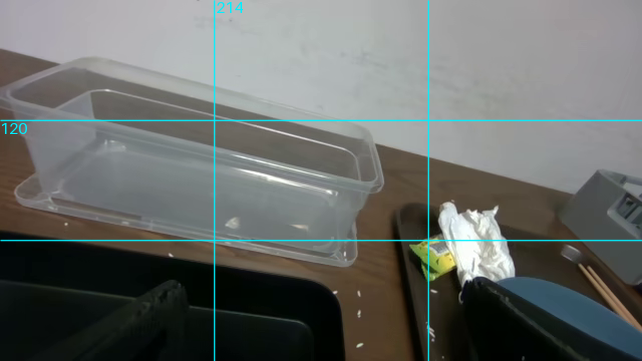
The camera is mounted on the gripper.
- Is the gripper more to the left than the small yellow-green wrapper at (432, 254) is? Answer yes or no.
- Yes.
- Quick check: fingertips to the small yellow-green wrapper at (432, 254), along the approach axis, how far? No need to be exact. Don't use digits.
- Twenty-one centimetres.
